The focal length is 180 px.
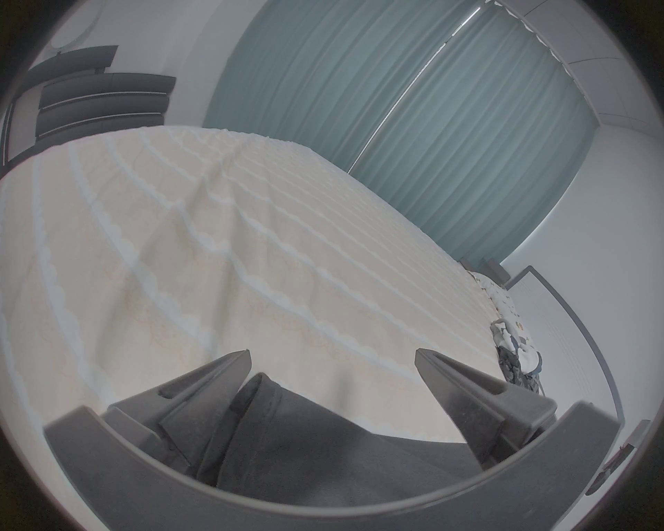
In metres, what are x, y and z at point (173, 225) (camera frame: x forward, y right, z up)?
(0.139, -0.157, 0.040)

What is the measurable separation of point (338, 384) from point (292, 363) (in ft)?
0.152

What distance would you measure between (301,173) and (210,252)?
454 mm

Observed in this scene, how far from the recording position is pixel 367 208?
0.626 m

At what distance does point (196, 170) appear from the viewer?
238 mm

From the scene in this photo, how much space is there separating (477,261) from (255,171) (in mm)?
1998

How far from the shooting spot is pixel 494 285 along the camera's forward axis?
1.014m

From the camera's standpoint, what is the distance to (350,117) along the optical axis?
1.175m

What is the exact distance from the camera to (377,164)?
130.6cm

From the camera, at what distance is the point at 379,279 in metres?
0.312

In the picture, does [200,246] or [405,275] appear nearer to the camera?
[200,246]

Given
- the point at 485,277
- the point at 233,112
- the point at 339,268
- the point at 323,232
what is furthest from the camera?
the point at 233,112

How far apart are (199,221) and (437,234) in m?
1.710

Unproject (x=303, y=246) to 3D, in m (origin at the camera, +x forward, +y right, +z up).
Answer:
(0.253, -0.041, 0.028)

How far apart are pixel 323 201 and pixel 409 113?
53.40 inches

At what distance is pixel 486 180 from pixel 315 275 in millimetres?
1771

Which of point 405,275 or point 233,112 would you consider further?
point 233,112

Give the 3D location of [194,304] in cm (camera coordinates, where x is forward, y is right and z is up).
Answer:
(11.9, -10.9, -3.0)

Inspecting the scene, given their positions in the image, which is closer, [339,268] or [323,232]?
[339,268]

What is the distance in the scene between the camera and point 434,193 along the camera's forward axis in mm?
1309

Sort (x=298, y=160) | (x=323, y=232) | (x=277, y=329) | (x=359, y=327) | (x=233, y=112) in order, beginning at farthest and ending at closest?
(x=233, y=112) > (x=298, y=160) > (x=323, y=232) > (x=359, y=327) > (x=277, y=329)

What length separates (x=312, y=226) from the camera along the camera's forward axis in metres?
0.308

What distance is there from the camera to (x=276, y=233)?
0.783 feet
